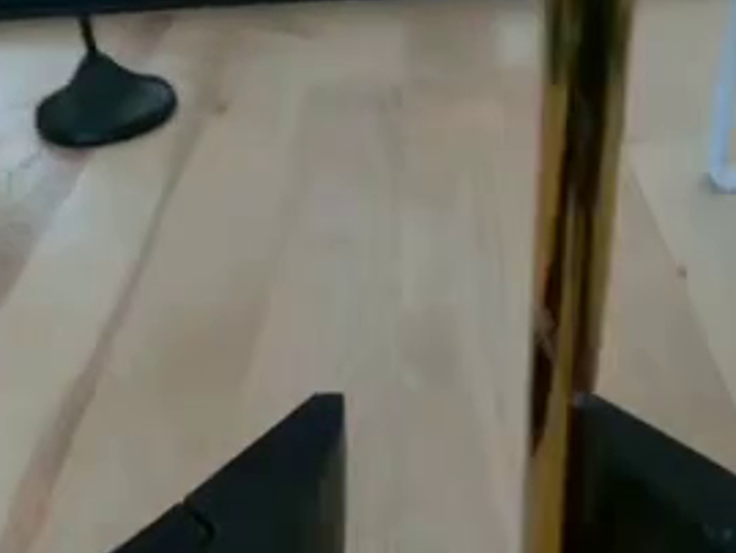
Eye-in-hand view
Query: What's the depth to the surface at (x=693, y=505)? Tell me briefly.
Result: The distance between the lens and the surface at (x=693, y=505) is 7.3 cm.
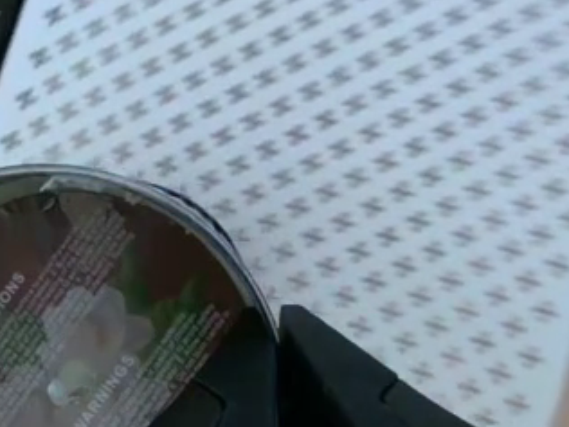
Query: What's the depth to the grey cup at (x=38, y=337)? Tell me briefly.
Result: The distance between the lens and the grey cup at (x=38, y=337) is 11.0 cm.
